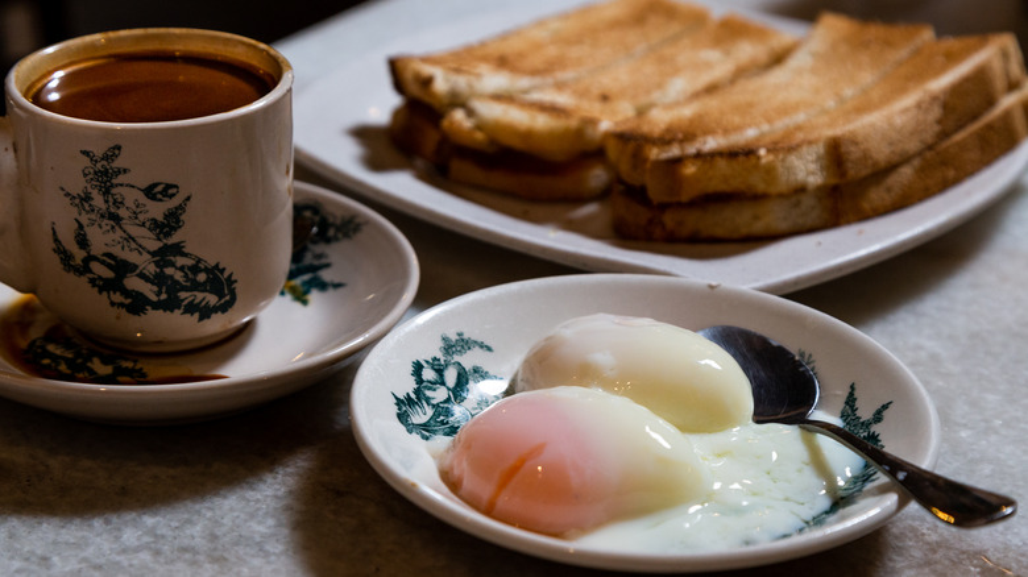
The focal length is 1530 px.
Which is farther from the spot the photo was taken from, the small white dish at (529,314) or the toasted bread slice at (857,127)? The toasted bread slice
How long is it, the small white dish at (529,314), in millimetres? ~137 millimetres
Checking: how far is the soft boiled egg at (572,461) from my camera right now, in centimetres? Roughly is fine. ~32 centimetres
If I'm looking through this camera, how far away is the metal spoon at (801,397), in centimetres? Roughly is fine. ~36 centimetres
